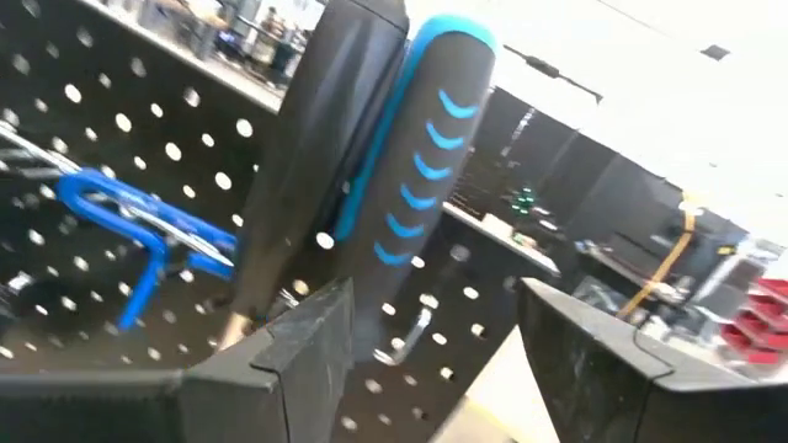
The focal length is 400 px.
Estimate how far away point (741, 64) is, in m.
2.531
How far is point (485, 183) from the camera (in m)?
2.268
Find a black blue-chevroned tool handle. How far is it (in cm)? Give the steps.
Pixel: (403, 183)
Endpoints: (370, 145), (455, 182)
Span in the image = √((455 − 370)² + (182 − 145)²) = 93 px
True span ≈ 2.9 cm
Distance = focal length × true span ÷ span in the image = 400 × 2.9 ÷ 93 = 12.5 cm
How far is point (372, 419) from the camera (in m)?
0.189
